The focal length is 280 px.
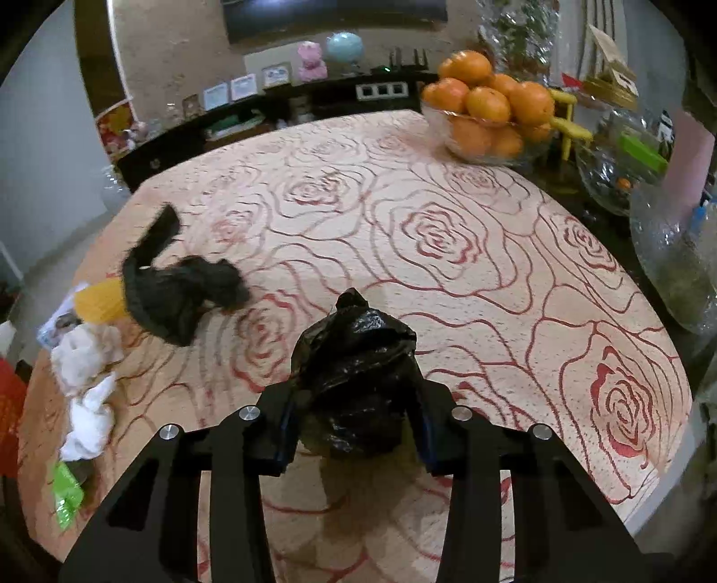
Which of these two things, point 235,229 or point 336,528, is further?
point 235,229

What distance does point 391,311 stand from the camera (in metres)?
0.16

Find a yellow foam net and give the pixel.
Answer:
(97, 302)

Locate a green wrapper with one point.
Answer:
(67, 498)

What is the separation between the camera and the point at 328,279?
0.18 m

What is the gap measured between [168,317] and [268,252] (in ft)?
0.32

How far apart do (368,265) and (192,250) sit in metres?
0.17

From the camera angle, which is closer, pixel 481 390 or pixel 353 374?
pixel 353 374

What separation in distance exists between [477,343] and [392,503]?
0.303 feet

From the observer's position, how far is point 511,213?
0.21 metres

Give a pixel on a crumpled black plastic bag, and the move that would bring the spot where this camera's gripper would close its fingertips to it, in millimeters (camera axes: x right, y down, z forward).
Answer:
(359, 358), offset (0, -17, -45)

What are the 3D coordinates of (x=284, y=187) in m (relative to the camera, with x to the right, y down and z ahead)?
(-0.081, -0.122, 0.290)

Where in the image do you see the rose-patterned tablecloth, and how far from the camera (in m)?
(448,251), 0.189 m

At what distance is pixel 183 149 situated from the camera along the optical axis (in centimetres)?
102.4

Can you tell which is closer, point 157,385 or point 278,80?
point 157,385

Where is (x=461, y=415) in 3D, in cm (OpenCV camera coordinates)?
(3.2, 3.6, 7.3)

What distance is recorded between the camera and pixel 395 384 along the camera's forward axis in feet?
0.29

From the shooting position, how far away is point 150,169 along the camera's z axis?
1011mm

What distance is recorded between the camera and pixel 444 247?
7.56 inches

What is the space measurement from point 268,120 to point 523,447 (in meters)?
1.48

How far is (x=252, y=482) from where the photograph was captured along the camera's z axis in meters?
0.05
